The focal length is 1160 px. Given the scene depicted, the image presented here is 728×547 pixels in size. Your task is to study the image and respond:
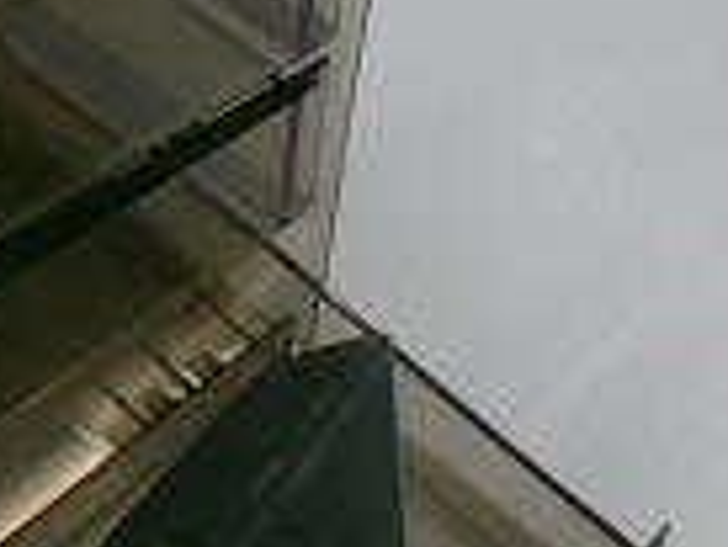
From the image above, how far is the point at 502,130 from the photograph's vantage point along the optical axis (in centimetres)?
25.2

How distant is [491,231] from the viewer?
9.24 inches

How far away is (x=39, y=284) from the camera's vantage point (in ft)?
0.452

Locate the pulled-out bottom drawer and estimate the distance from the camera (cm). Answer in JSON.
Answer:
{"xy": [534, 544], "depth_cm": 18.0}

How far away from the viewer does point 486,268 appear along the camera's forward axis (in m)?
0.229

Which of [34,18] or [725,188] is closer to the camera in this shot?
[34,18]

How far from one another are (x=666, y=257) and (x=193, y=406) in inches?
3.94

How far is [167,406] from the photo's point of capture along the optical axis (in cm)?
19.0

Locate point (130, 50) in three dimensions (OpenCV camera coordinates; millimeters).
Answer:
(-22, -22, 123)

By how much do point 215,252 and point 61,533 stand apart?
0.168 ft

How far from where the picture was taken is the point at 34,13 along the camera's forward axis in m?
0.109

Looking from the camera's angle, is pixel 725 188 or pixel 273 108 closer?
pixel 273 108

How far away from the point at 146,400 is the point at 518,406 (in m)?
0.064

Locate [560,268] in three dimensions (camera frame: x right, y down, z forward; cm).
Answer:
(3.9, -0.1, 23.0)

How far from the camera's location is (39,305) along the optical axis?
142 mm

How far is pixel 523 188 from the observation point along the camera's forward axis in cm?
24.2

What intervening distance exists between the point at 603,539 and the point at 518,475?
1.6 centimetres
